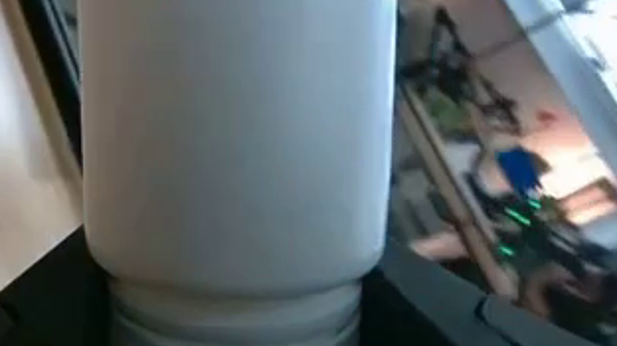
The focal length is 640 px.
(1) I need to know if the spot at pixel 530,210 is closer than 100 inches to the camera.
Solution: no
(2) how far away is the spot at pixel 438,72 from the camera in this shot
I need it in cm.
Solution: roughly 343.7 centimeters
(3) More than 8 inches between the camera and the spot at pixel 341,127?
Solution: no
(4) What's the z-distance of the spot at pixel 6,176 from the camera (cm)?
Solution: roughly 34.0 centimeters
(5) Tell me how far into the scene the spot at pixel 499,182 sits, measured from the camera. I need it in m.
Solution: roughly 3.076 meters
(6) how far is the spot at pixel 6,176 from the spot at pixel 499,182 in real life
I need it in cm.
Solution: roughly 290.8 centimeters
